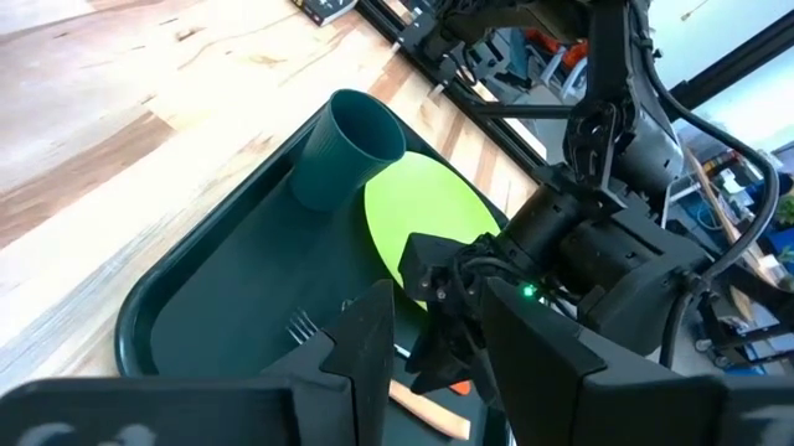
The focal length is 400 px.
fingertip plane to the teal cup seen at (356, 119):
30 cm
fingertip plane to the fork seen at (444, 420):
20 cm
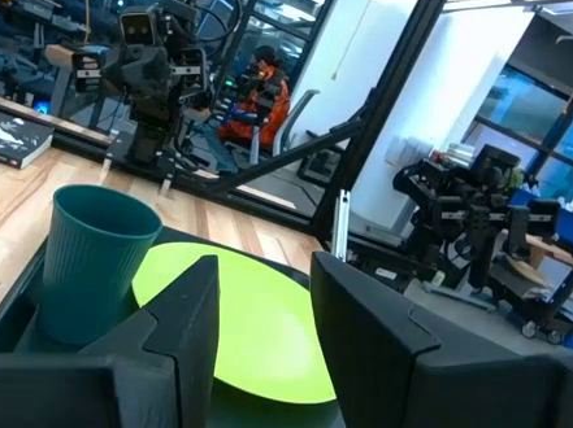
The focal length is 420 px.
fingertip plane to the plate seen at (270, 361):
22 cm
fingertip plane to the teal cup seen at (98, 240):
15 cm
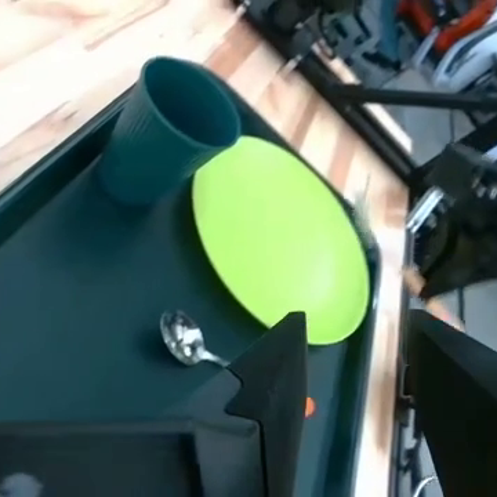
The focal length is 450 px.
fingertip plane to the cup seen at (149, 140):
22 cm
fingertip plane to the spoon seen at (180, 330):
21 cm
